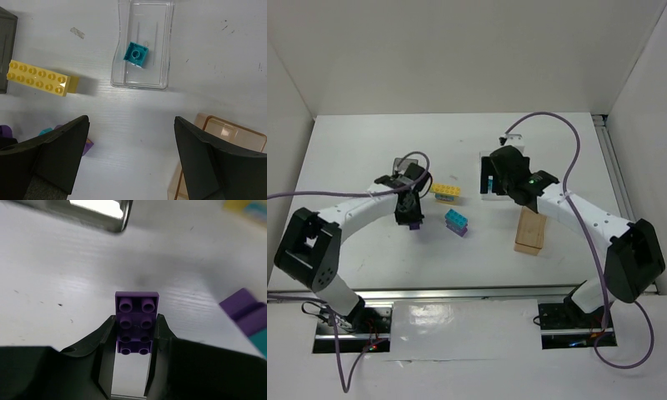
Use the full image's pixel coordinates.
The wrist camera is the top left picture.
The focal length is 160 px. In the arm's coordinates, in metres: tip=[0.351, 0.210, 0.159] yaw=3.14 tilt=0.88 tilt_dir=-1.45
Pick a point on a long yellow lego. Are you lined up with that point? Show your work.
Long yellow lego: pixel (39, 77)
Going straight down, the gripper lands at: (146, 109)
Error right in the image ≈ -0.152 m
Error up in the image ≈ 0.051 m
Image right, in the arm's axes = (cos(yaw), sin(yaw)) = (cos(3.14), sin(3.14)) = (-1.000, 0.002)
Image up, in the arm's axes = (-sin(yaw), cos(yaw)) = (-0.002, -1.000)
Move = error right × image right + error up × image up = -0.152 × (-1.000, 0.002) + 0.051 × (-0.002, -1.000) = (0.152, -0.051) m
Target = tip + move = (0.351, 0.210) + (0.152, -0.051) = (0.503, 0.159) m
Distance to move = √(0.152² + (-0.051)²) = 0.160 m
Lined up (within 0.02 m)? 0.160 ≥ 0.02, so no
